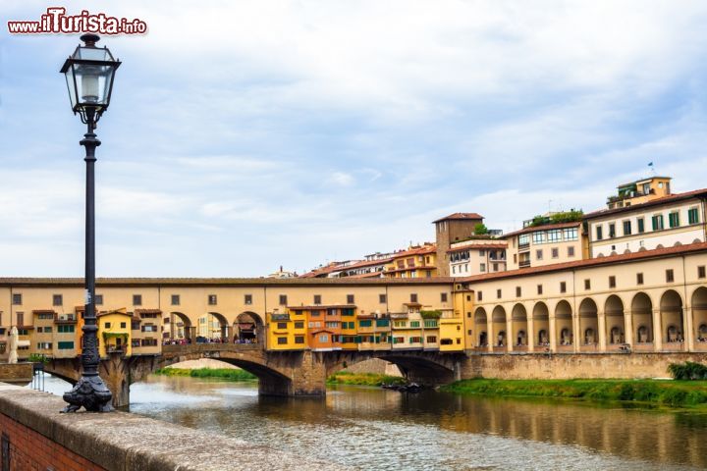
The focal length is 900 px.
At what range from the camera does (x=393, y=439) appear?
3984cm

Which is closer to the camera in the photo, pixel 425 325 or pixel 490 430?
pixel 490 430

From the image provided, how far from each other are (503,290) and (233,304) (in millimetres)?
20499

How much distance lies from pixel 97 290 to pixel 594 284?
34.2m

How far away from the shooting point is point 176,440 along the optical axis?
6777 millimetres

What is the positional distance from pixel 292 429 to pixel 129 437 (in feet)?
124

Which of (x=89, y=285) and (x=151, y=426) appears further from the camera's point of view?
(x=89, y=285)

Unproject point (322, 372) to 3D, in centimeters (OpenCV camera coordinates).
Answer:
(-222, 982, 6456)

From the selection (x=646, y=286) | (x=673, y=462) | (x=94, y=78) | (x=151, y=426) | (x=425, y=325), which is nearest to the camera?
(x=151, y=426)

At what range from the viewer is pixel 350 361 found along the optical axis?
220 ft

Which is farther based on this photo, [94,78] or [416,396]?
[416,396]

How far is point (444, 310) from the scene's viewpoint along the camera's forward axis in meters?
69.9

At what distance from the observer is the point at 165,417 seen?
49531 millimetres

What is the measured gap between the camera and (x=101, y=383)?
9375 mm

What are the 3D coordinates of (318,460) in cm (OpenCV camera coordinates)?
(-22, 143, 570)

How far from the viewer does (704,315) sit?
178 feet

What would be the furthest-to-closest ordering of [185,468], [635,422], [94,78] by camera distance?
1. [635,422]
2. [94,78]
3. [185,468]

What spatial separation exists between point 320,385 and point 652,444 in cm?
3261

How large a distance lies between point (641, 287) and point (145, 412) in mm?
31271

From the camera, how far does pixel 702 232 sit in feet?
212

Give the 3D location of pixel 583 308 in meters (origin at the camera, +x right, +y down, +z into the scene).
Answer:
(15.97, 5.07, 62.44)

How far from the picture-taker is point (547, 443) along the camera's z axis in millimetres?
36938

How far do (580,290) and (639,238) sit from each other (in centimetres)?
1295
